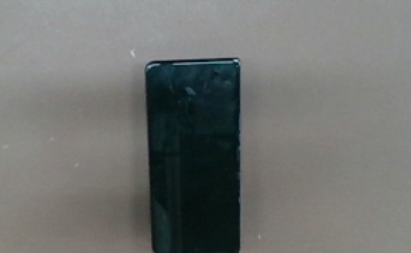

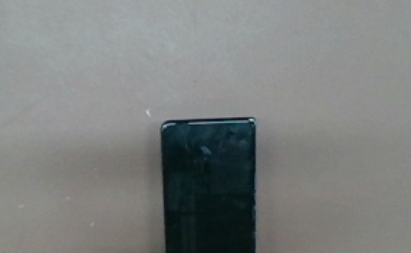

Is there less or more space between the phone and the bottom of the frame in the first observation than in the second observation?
more
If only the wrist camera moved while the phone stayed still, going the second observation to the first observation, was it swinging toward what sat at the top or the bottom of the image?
the bottom
